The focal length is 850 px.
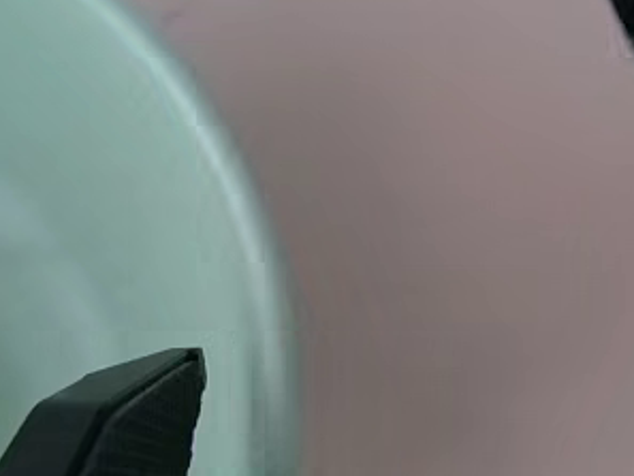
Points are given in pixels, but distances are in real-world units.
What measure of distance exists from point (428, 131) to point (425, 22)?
0.023 m

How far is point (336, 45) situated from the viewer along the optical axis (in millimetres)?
161

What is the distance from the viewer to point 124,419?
7.7 cm

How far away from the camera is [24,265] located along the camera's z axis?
0.464 feet

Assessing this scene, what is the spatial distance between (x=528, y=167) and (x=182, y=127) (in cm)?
8.2

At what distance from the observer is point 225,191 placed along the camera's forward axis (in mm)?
98

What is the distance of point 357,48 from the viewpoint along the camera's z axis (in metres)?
0.161

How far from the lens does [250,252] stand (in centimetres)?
9.8

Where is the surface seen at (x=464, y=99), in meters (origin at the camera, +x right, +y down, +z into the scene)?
(0.028, -0.026, 0.162)

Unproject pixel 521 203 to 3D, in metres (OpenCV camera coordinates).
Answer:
(0.039, -0.006, 0.157)

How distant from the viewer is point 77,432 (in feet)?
0.242

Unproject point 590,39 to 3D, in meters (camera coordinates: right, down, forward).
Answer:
(0.055, -0.040, 0.168)

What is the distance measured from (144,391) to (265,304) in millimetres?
21

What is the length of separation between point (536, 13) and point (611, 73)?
1.9 cm

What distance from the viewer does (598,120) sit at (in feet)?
0.537

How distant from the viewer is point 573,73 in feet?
0.544
